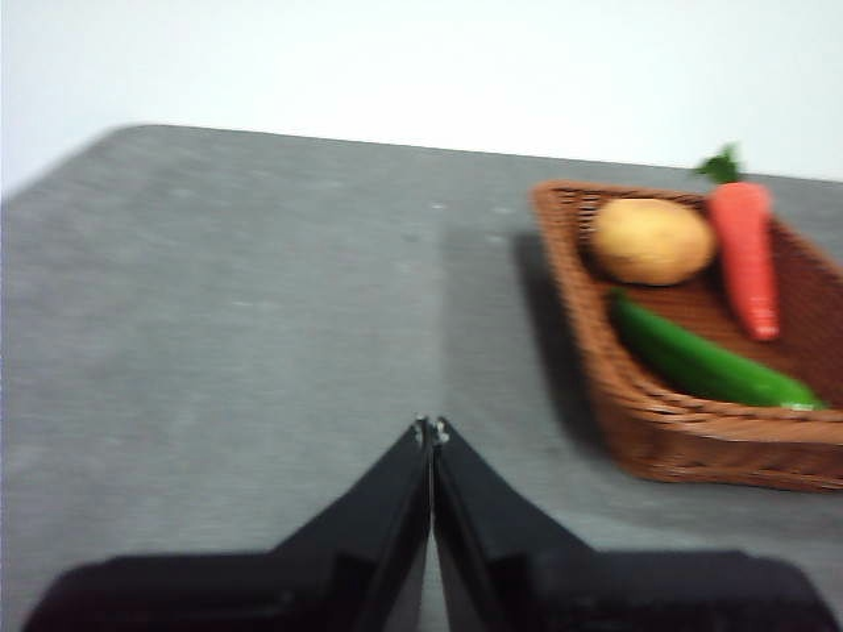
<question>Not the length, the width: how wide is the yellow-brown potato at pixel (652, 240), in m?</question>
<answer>0.061 m</answer>
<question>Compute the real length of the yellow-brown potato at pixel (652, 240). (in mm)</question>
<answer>89 mm</answer>
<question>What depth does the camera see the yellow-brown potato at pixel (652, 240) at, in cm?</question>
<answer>40.8 cm</answer>
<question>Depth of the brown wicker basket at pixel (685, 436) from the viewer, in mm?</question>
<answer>237 mm</answer>
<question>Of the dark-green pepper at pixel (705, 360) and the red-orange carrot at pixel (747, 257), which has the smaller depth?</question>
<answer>the dark-green pepper</answer>
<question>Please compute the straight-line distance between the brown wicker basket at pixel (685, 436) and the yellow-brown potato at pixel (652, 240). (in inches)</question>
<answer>8.0 in</answer>
